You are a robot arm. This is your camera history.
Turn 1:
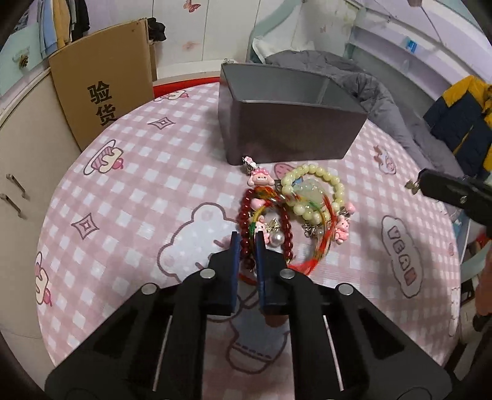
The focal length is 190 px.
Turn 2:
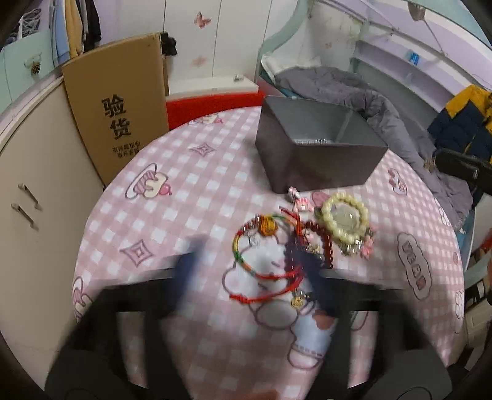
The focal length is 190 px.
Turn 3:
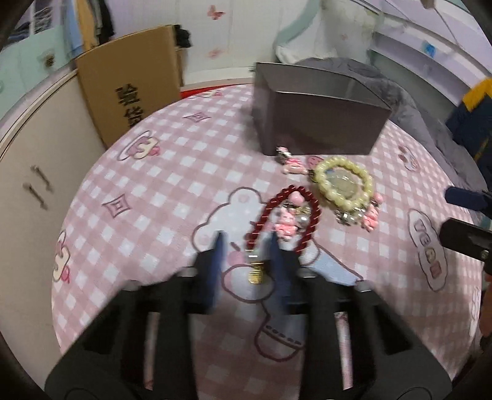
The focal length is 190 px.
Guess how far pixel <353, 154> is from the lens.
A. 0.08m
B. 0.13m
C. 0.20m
C

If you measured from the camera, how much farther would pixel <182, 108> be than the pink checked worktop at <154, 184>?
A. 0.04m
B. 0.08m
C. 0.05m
B

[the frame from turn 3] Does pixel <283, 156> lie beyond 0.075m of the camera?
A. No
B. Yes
B

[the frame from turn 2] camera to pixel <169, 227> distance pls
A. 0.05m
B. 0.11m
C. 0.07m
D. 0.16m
D

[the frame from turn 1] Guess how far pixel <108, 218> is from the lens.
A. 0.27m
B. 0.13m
B

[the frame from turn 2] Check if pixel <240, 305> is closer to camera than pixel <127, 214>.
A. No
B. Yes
B

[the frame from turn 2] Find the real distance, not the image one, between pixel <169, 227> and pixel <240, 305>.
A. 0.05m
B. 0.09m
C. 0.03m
B

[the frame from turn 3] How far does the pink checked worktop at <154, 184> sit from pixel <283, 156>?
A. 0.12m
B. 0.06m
A

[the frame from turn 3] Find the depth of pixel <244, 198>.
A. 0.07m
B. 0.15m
B

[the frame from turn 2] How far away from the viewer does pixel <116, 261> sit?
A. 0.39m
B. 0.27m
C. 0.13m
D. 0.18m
C

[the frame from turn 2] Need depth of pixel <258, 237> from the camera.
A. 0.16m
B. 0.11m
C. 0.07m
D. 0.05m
A

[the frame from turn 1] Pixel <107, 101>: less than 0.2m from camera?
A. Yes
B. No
B

